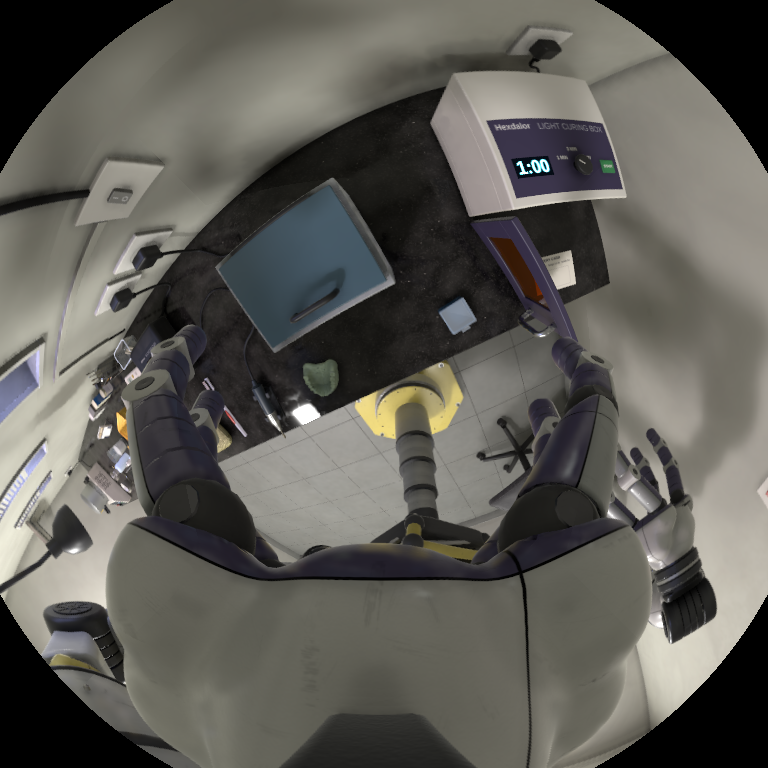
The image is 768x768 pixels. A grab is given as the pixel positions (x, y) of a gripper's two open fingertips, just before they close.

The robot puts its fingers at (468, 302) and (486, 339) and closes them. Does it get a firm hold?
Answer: No

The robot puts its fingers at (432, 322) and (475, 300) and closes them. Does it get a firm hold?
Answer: Yes

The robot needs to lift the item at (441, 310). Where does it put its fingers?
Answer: [[440, 324], [472, 303]]

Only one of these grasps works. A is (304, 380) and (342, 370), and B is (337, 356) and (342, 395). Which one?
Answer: A

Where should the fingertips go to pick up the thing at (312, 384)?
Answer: [[300, 367], [341, 384]]

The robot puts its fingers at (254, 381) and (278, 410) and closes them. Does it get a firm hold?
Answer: No

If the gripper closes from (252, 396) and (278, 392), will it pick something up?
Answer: Yes

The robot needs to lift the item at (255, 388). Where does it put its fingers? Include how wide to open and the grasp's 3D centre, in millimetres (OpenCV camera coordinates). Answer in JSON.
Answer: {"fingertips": [[251, 399], [282, 393]], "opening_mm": 84, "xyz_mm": [-256, 27, 536]}

